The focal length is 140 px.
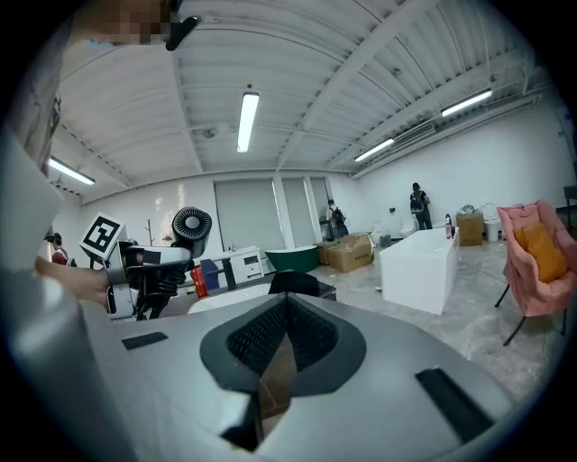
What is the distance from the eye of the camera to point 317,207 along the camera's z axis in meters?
4.292

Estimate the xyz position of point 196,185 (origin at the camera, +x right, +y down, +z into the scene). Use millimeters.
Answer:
(-2263, -1064, 2917)

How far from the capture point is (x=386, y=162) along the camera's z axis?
3570 millimetres

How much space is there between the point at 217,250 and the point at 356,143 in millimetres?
4290

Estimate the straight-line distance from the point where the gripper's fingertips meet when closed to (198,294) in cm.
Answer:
81.8

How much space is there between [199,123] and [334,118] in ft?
8.010

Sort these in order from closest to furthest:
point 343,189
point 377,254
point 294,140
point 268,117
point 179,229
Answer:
1. point 179,229
2. point 268,117
3. point 294,140
4. point 377,254
5. point 343,189

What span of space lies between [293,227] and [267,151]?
2.129 meters

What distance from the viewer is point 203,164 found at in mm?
2792

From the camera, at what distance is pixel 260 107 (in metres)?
1.691

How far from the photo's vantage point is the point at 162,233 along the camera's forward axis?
2.498m

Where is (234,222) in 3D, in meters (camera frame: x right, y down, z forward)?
(-1.335, -0.153, 3.311)

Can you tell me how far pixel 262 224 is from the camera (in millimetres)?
3570

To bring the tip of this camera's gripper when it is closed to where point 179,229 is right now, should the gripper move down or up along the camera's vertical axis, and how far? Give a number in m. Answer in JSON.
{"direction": "up", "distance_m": 0.051}

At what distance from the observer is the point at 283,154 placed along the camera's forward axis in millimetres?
3090

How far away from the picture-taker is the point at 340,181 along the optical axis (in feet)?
15.284

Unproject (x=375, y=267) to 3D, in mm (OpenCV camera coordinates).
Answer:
(1736, 773, 2369)

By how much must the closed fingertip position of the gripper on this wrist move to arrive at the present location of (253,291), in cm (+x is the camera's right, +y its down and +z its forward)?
(-18.8, 31.2, 62.4)

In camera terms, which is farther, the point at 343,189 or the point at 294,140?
the point at 343,189

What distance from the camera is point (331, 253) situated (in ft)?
9.617

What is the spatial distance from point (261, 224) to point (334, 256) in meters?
1.991

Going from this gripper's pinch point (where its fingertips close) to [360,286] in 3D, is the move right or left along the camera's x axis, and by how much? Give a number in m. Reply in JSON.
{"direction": "right", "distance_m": 1.115}

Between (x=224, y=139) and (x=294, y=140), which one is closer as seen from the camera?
(x=224, y=139)

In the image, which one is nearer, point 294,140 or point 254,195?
point 294,140

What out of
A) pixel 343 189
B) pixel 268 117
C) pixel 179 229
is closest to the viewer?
pixel 179 229

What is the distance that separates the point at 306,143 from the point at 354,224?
125.80 inches

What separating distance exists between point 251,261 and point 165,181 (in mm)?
2933
